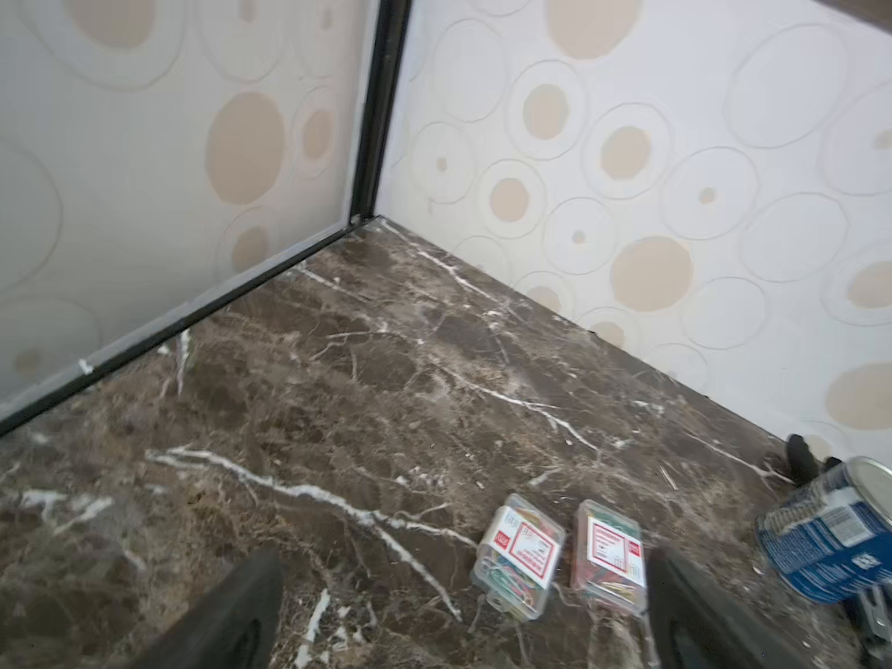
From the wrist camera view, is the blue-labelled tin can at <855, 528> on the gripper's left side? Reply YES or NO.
NO

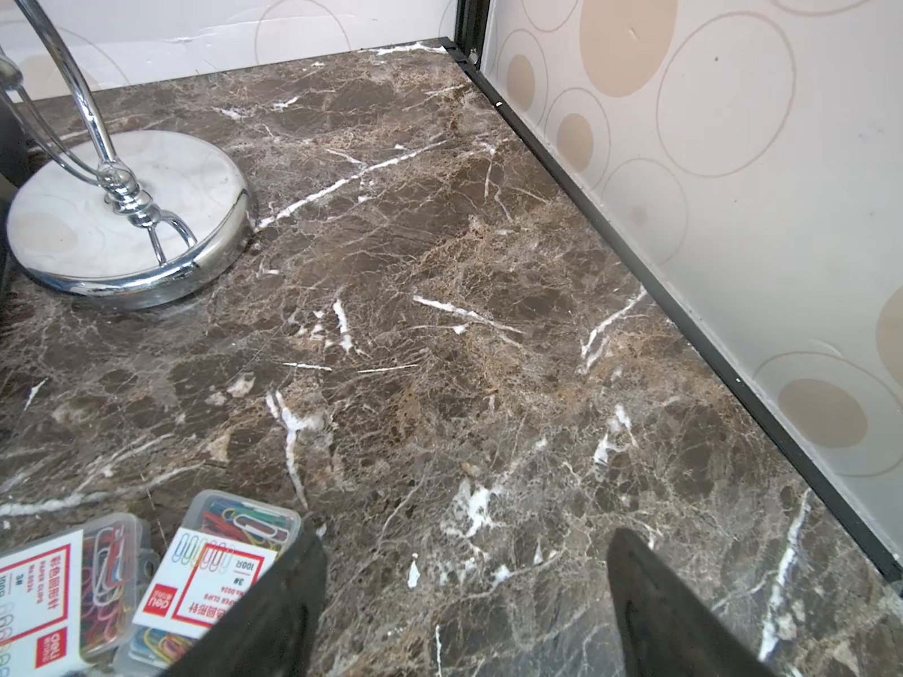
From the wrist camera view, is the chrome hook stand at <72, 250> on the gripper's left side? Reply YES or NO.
YES

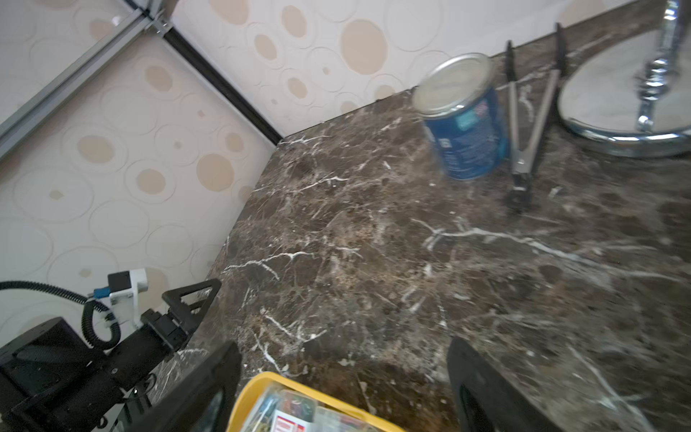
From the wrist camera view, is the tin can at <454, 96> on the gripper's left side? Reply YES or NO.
NO

